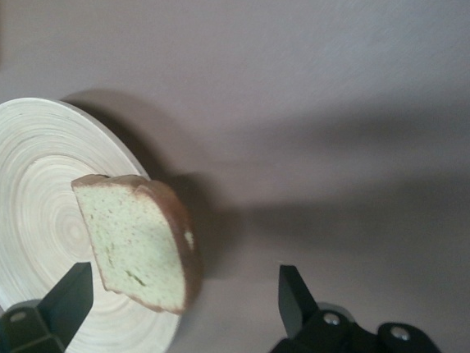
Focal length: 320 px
- Sharing only one half of the picture, left or right, which half would mostly show the plate at (31, 145)?
- Left
- To centre the plate at (31, 145), which direction would be counterproductive to pan, right or left?
- Right
